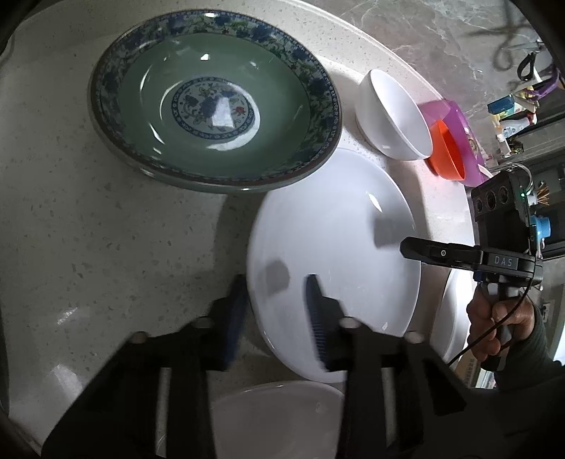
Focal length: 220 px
Query: From this vantage point, how far off is the surface at (216, 358)? A rough figure will do.
Result: 6 cm
Query: depth check: the surface at (229, 310) vs the surface at (198, 355), which is farther
Result: The surface at (229, 310)
Query: The surface at (441, 158) nearer to the lens than the surface at (380, 57)?
Result: No
Query: If you measured straight from the surface at (229, 310) to the surface at (380, 57) with a ruler, what would you get? A rough figure will do.
Result: 40 cm
Query: Estimate the distance that separates the surface at (271, 109) and the surface at (198, 355). A rough figure will do.
Result: 19 cm
Query: How far do you reckon the surface at (216, 358) is from the surface at (441, 158)? A rough figure will do.
Result: 46 cm
